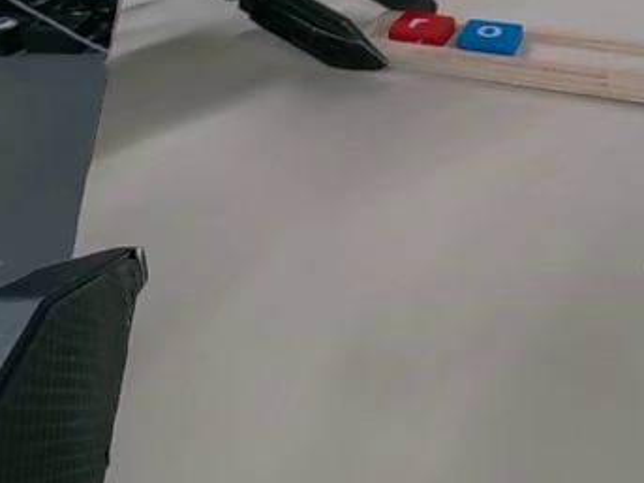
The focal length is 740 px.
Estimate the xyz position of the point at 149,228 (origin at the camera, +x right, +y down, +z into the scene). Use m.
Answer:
(-0.074, -0.006, 0.323)

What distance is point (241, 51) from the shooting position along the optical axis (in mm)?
473

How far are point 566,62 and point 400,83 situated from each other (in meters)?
0.093

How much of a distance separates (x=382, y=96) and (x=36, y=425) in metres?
0.353

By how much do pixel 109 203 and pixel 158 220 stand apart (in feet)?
0.104

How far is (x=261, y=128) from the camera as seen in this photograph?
1.281 feet

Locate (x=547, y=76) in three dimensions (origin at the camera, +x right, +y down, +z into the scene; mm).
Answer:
(122, -89, 391)

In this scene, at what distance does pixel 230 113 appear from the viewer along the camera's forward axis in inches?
16.08

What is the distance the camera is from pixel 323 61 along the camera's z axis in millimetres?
435

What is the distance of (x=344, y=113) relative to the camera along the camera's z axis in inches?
15.54

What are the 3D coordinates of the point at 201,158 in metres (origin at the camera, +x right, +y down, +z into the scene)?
(-0.059, -0.041, 0.370)

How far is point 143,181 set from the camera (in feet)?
1.174

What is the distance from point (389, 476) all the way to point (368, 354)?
1.93 inches

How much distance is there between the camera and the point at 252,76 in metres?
0.444

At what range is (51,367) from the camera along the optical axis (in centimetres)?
7.4

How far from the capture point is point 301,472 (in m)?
0.216
